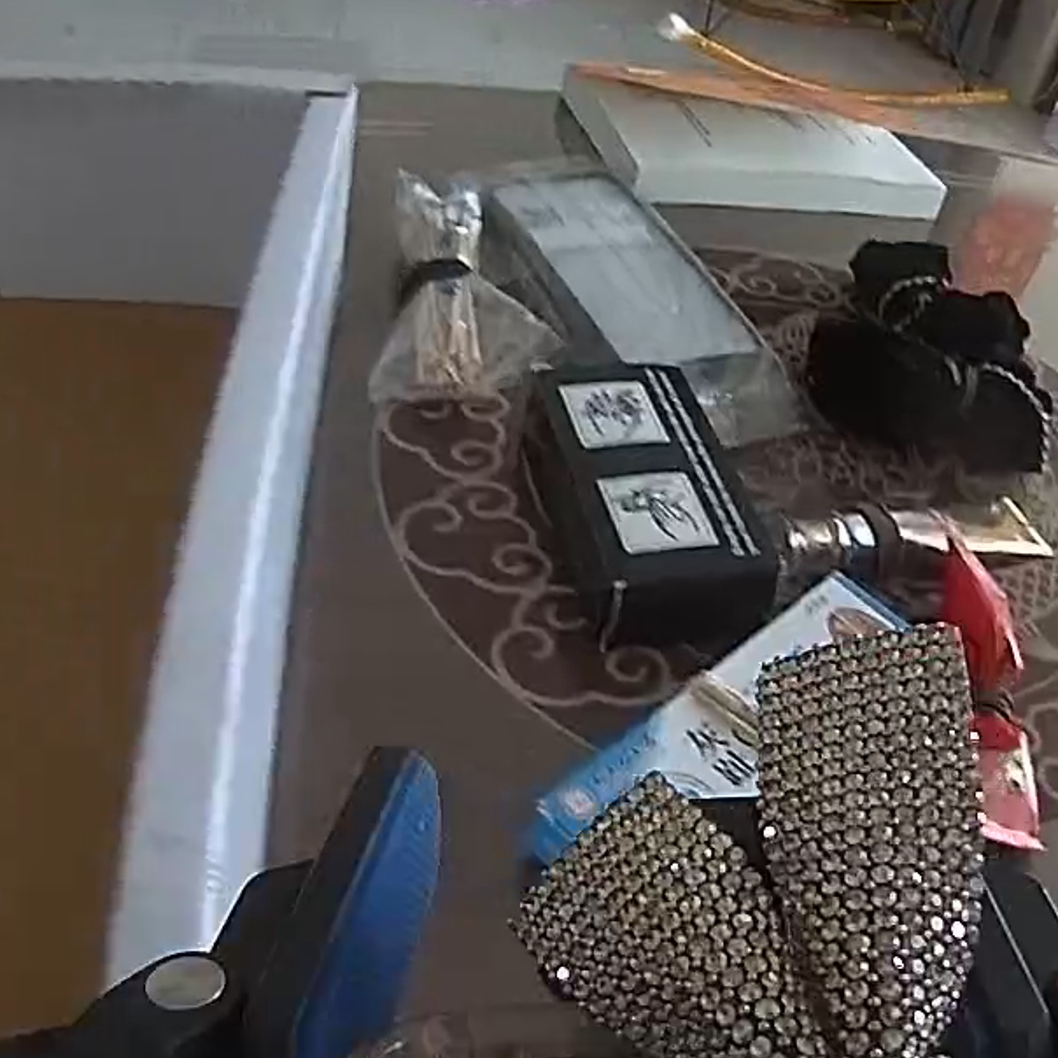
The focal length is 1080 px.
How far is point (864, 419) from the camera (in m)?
0.449
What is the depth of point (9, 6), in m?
1.850
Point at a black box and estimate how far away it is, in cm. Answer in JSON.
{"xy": [664, 549], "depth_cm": 32.8}
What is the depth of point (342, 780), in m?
0.282
